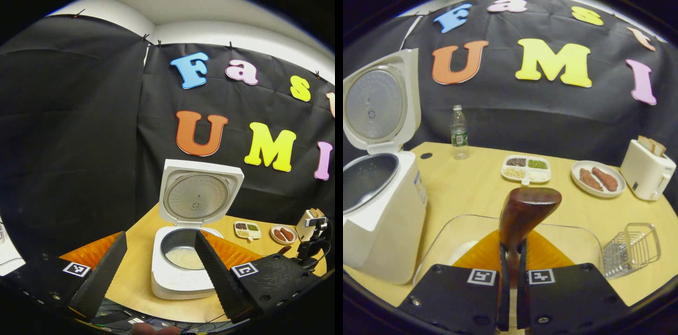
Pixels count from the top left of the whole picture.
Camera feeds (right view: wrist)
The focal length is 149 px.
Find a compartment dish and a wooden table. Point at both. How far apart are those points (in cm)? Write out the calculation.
Compartment dish: pixel (526, 168), depth ≈ 47.5 cm
Wooden table: pixel (473, 185), depth ≈ 39.3 cm
Difference in the image plane ≈ 15.9 cm
Depth difference = 47.5 - 39.3 = 8.2 cm
Straight-line distance = √(difference in the image plane² + depth difference²) = √(15.9² + 8.2²) = 17.9 cm
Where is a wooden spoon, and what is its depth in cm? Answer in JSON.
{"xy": [528, 206], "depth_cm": 7.4}
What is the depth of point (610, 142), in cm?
59.5
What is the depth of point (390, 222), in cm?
12.6
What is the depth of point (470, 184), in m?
0.402
